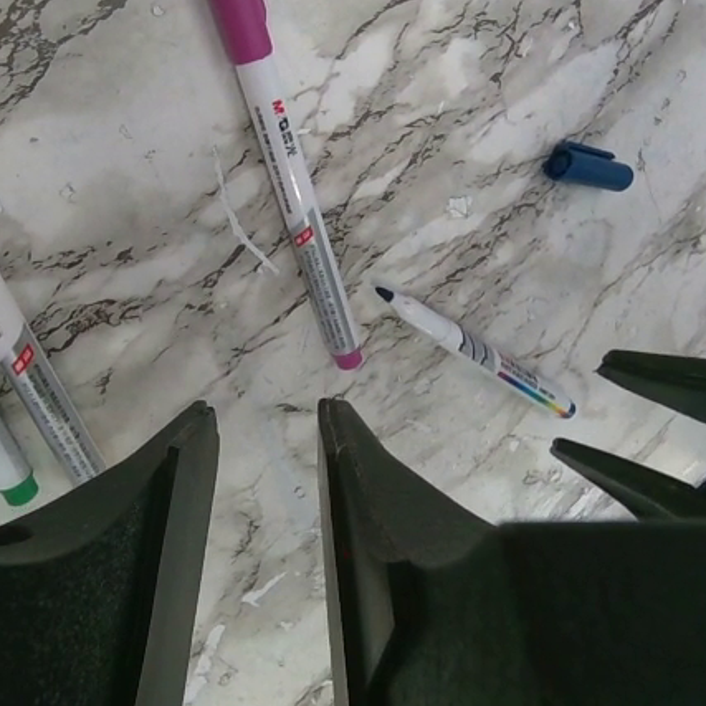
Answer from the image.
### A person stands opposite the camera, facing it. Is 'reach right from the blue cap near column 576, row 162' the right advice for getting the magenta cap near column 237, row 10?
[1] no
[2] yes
2

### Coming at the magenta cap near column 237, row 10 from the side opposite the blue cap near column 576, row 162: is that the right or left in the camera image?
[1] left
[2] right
1

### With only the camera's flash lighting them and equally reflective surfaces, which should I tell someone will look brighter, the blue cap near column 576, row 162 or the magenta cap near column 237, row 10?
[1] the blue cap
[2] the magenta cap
2

